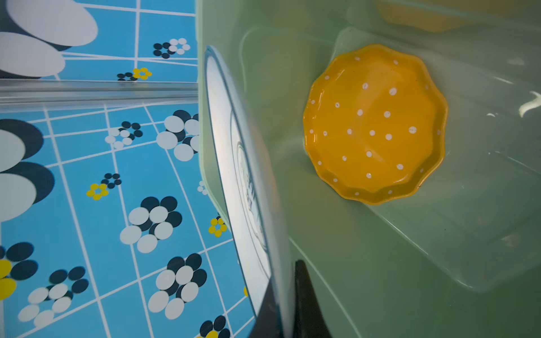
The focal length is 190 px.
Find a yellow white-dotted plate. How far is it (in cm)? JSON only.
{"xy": [374, 126], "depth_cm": 24.8}
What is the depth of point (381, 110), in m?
0.238
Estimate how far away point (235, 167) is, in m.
0.166
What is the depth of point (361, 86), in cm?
24.9
